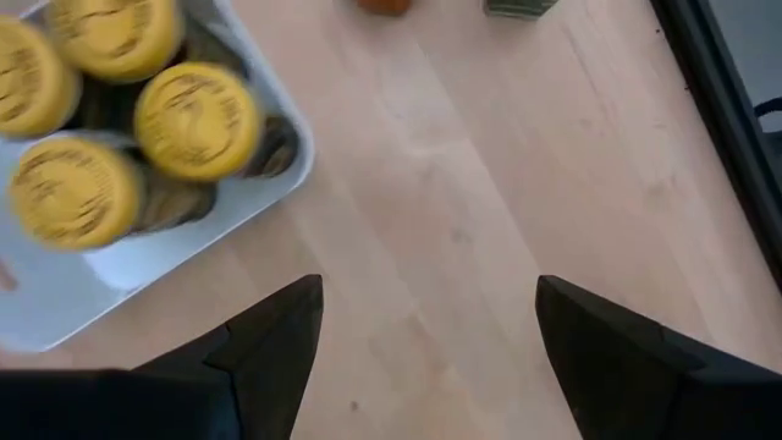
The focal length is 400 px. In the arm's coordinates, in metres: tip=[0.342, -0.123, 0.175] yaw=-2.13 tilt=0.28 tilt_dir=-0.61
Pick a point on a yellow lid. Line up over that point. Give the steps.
Yellow lid: pixel (199, 114)
Spot straight below the gripper: (404, 229)
Offset right in the image: about -0.091 m
Offset up in the image: about 0.059 m
Image right, in the arm's axes = (cos(yaw), sin(yaw)) = (cos(-2.13), sin(-2.13)) = (-0.531, -0.848)
Image up, in the arm's axes = (-sin(yaw), cos(yaw)) = (0.848, -0.531)
Move = offset right * image right + offset up * image up = -0.091 * (-0.531, -0.848) + 0.059 * (0.848, -0.531) = (0.098, 0.046) m
Target = tip + move = (0.342, -0.123) + (0.098, 0.046) = (0.440, -0.077) m
Distance to move = sqrt(0.098^2 + 0.046^2) = 0.108 m
Lined up to begin with (within 0.02 m)? 0.108 >= 0.02, so no
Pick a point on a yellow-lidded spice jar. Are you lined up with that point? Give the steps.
Yellow-lidded spice jar: pixel (39, 81)
Spot straight below the gripper: (404, 229)
Offset right in the image: about -0.155 m
Offset up in the image: about 0.072 m
Image right, in the arm's axes = (cos(yaw), sin(yaw)) = (cos(-2.13), sin(-2.13)) = (-0.531, -0.848)
Image up, in the arm's axes = (-sin(yaw), cos(yaw)) = (0.848, -0.531)
Move = offset right * image right + offset up * image up = -0.155 * (-0.531, -0.848) + 0.072 * (0.848, -0.531) = (0.143, 0.093) m
Target = tip + move = (0.342, -0.123) + (0.143, 0.093) = (0.485, -0.030) m
Distance to move = sqrt(0.143^2 + 0.093^2) = 0.171 m
Lined up (within 0.02 m)? 0.171 >= 0.02, so no
